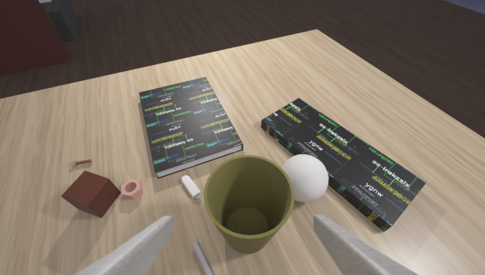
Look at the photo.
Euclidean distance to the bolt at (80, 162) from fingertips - 353 millimeters
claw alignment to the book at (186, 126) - left: 101 millimeters, up: 68 millimeters
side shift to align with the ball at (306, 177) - right: 81 millimeters
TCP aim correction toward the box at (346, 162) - right: 162 millimeters, up: 10 millimeters
